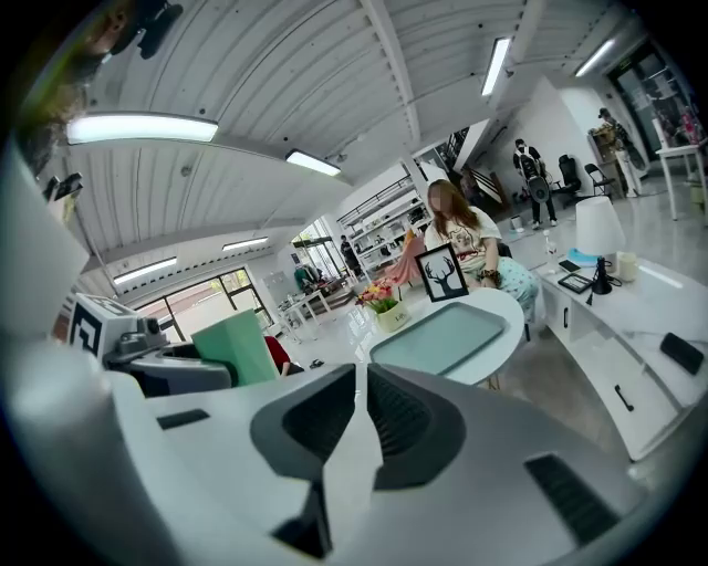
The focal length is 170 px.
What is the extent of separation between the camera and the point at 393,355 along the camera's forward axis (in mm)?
453

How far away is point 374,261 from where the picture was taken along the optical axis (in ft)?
12.420

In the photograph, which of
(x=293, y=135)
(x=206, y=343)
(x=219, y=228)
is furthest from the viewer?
(x=219, y=228)

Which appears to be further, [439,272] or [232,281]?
[232,281]

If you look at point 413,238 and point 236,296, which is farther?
point 236,296

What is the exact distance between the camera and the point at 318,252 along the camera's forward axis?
4770 mm

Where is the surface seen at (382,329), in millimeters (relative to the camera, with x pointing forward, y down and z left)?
(626, 183, -91)

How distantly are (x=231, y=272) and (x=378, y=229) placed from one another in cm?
437.1

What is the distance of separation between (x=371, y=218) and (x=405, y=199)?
951 millimetres

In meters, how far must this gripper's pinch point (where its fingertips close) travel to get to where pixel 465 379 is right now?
0.292

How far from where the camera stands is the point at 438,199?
37.80 inches

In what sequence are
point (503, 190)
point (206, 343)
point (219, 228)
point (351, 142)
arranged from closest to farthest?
point (206, 343), point (351, 142), point (219, 228), point (503, 190)

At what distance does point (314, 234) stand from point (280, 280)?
1733 millimetres

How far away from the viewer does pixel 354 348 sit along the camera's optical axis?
2.014 metres

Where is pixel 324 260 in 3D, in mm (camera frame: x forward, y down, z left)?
(4773, -643, 976)

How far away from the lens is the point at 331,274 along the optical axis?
4783 mm

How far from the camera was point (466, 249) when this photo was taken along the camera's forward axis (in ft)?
3.007

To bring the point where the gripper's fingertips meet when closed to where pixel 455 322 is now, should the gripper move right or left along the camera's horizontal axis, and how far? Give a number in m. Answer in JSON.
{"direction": "right", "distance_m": 0.289}

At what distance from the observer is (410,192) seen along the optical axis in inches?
142.69

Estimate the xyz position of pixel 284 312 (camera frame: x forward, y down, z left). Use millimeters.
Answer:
(2910, 549, 1351)

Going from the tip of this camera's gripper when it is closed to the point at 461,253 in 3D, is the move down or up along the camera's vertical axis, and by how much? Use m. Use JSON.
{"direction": "up", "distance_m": 0.232}

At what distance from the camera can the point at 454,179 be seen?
15.284ft

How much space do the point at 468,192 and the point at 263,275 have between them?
675.5 centimetres

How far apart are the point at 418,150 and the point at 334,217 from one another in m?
2.824

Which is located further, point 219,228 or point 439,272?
point 219,228

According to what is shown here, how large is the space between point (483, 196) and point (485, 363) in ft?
20.118

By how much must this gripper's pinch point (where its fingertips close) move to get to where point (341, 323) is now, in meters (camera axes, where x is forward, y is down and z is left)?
(3.018, 0.726, 0.318)
